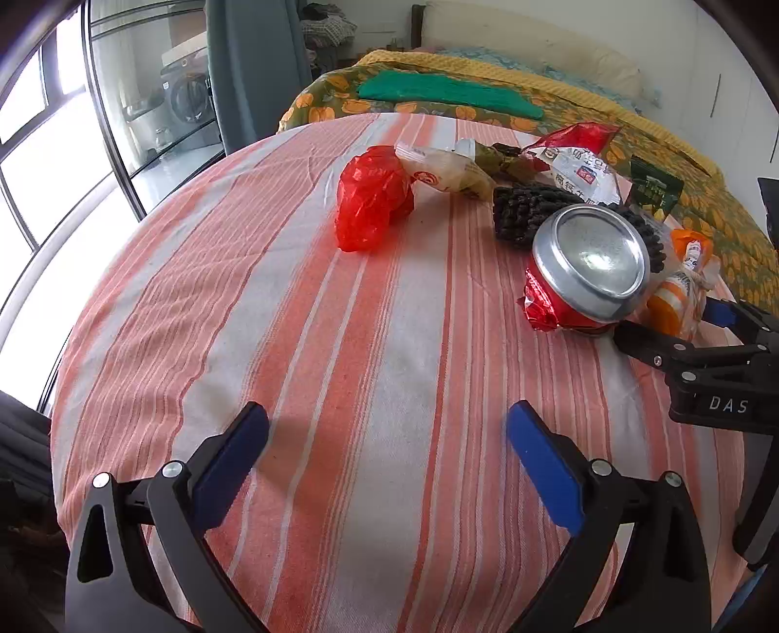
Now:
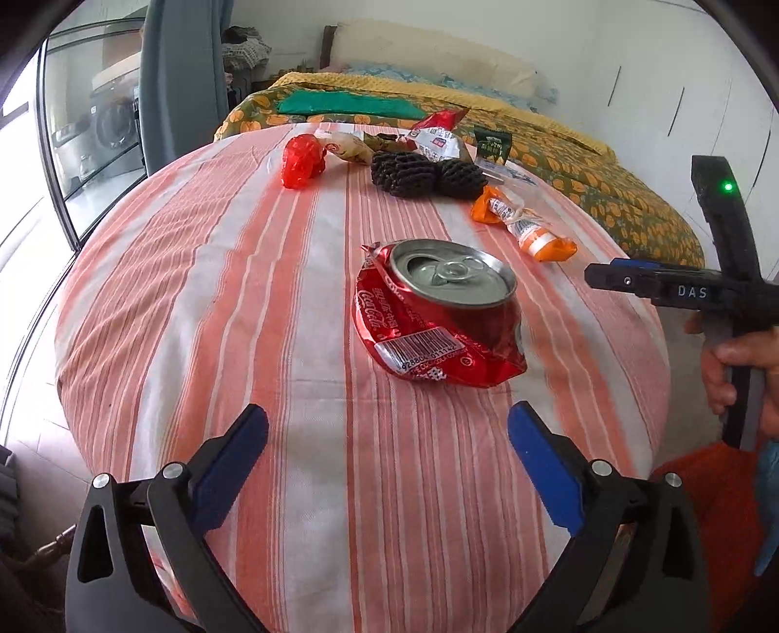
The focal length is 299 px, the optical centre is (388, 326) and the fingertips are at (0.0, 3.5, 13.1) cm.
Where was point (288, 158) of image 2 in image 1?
[345, 199]
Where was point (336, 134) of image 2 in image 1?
[432, 155]
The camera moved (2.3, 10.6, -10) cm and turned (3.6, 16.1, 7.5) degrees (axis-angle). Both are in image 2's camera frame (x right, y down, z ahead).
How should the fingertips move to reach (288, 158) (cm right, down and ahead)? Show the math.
Match in image 1: (345, 199)
Lens distortion: too large to triangulate
Depth by eye ≈ 23.6 cm
Right of the camera ≈ -9.3 cm
Down from the camera ≈ -15.8 cm
From the fingertips = (right, down, depth) - fingertips = (-9.3, -15.8, 23.6) - (0.0, 3.5, 13.1) = (-9.3, -19.3, 10.5) cm
Between the fingers? no
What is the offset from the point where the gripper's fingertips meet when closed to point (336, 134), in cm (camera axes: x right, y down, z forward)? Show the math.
Match in image 1: (432, 155)
Lens distortion: too large to triangulate
Depth by eye ≈ 25.2 cm
Right of the camera ≈ -5.2 cm
Down from the camera ≈ -19.3 cm
From the fingertips = (right, down, depth) - fingertips = (-5.2, -19.3, 25.2) - (0.0, 3.5, 13.1) = (-5.2, -22.8, 12.1) cm
Between the fingers? no
